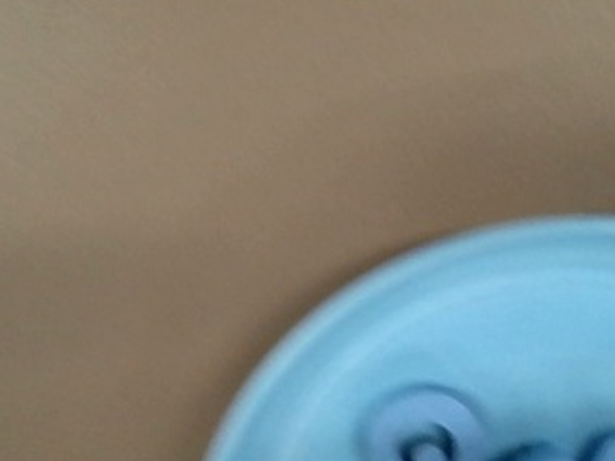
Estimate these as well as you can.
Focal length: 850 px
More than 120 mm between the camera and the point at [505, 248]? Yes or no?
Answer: Yes.
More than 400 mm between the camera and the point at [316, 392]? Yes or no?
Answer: No.
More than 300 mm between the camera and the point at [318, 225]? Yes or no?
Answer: No.
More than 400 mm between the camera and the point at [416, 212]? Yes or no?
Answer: No.
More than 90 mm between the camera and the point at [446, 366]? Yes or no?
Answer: Yes.
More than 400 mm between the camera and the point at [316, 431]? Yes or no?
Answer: No.
